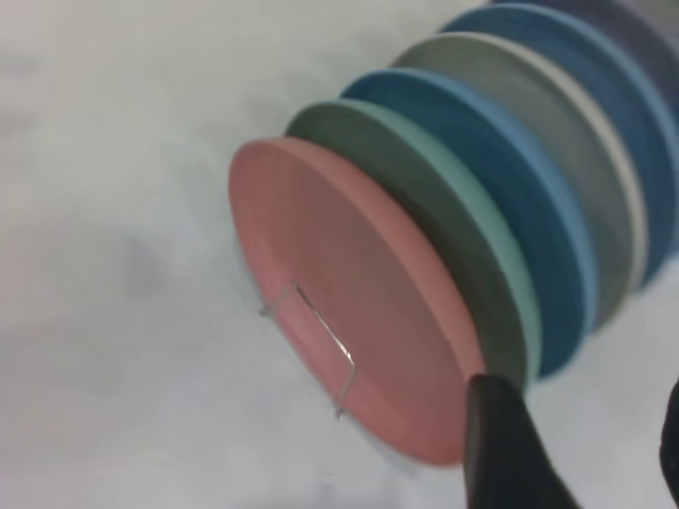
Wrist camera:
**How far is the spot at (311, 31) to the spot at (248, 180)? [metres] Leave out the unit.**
0.220

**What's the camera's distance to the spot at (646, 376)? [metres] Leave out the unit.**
0.473

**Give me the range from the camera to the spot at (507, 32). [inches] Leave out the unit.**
13.7

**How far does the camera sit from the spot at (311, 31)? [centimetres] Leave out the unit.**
53.2

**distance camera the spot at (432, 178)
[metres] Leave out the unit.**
0.281

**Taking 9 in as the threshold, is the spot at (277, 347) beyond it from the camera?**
yep

